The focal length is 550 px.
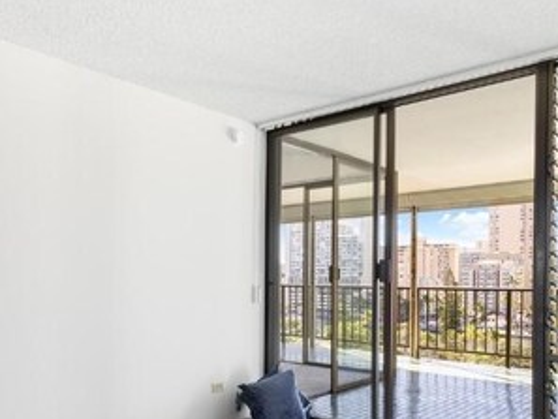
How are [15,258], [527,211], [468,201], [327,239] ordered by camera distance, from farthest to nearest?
1. [468,201]
2. [527,211]
3. [327,239]
4. [15,258]

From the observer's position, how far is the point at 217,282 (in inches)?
157

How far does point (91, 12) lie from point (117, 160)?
96 centimetres

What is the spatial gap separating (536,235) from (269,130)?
86.4 inches

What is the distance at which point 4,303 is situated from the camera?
2.80m

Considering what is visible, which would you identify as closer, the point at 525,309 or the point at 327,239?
the point at 327,239

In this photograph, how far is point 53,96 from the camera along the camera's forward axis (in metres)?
3.13

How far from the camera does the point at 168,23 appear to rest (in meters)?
2.78

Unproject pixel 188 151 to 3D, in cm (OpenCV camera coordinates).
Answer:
(-63, -38, 388)

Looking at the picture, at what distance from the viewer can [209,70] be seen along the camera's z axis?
3373 millimetres

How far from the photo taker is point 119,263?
3.35 m

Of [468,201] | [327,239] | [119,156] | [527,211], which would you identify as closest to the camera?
[119,156]

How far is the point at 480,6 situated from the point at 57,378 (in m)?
2.84

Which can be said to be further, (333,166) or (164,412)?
(333,166)

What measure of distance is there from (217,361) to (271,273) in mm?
834

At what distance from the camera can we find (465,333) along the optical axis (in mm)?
6737

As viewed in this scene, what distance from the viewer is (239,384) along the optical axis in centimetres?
407

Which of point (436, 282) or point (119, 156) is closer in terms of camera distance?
point (119, 156)

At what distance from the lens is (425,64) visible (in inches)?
129

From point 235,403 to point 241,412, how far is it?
0.11 m

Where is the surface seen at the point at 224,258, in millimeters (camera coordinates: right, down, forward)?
(-406, 376, 4062)

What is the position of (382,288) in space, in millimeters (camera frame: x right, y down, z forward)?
(700, 550, 3726)

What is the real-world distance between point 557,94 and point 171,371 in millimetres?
2849
